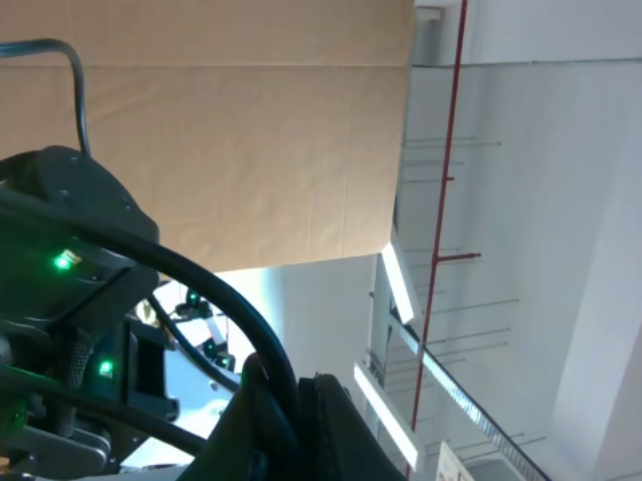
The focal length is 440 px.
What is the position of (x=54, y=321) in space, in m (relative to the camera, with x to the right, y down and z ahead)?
(-0.114, 0.034, 0.177)

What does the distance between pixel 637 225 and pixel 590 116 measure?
587 mm

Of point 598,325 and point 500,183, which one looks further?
point 500,183

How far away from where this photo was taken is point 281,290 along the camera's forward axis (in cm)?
353.9

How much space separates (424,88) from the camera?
9.078 ft

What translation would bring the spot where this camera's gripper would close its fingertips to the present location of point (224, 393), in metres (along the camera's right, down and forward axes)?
(-0.051, 0.058, 0.161)

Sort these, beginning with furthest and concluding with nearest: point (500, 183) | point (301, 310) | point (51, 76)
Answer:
point (301, 310), point (500, 183), point (51, 76)

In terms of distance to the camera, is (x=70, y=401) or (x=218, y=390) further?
(x=218, y=390)

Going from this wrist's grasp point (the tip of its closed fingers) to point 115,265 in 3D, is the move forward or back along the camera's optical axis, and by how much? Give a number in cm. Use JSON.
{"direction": "forward", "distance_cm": 6.7}

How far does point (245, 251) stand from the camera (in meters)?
0.90

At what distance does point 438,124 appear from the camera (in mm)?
2872

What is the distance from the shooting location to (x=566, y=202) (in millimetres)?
2497

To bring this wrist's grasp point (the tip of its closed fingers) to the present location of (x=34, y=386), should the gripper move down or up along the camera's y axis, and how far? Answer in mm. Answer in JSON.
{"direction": "down", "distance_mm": 29}

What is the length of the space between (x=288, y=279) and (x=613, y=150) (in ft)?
7.51

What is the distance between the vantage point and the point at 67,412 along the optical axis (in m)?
0.18

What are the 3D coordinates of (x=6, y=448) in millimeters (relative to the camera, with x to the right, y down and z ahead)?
(-135, 89, 175)

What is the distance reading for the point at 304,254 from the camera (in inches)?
37.22

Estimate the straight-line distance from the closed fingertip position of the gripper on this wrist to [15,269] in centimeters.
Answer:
12.1

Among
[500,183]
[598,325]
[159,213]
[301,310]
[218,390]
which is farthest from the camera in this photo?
[301,310]

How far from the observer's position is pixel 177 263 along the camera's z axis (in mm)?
87

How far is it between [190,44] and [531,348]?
2.96 m

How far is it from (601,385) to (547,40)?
1.82m

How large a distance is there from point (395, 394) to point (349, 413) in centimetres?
409.0

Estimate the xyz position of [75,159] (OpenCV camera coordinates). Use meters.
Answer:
(-0.100, -0.033, 0.169)

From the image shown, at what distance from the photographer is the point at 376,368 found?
3.95 metres

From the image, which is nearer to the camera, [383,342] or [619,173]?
[619,173]

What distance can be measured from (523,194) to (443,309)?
3.416 ft
